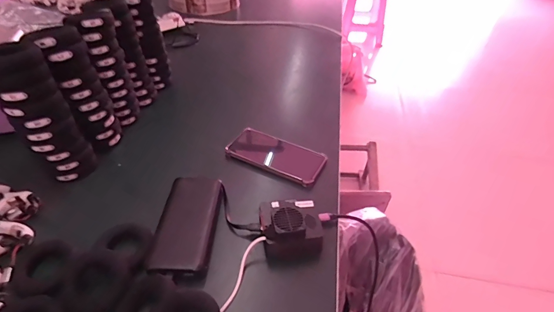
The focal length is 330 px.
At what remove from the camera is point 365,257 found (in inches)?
39.47

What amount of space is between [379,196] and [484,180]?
2.913ft

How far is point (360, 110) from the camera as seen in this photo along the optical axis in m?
1.947

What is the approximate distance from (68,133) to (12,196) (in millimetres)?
114

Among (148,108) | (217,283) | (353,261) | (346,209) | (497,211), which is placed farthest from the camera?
(497,211)

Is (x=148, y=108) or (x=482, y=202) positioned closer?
(x=148, y=108)

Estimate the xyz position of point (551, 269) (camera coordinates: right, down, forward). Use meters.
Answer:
(1.354, 0.558, 1.615)

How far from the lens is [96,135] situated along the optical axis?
1.827 ft

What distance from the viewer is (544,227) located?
5.460ft

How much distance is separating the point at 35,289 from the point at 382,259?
0.899 m

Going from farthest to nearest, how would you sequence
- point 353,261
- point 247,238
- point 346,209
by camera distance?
1. point 346,209
2. point 353,261
3. point 247,238

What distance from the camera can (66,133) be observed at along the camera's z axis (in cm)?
48.2

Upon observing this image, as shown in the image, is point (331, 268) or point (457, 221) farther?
point (457, 221)

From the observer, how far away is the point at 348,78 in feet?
6.738

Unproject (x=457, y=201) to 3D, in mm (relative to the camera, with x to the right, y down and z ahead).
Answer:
(1029, 259, 1866)

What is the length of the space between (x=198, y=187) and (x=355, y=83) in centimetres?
178.1

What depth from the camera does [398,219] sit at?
1.955 m

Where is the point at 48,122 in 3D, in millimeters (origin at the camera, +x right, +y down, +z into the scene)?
(-315, -46, 453)

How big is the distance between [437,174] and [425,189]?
0.110 meters

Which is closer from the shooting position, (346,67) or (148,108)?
(148,108)

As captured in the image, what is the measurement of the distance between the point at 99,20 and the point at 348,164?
1306 millimetres

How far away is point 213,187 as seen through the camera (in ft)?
1.616

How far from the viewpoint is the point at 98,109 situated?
1.745 feet
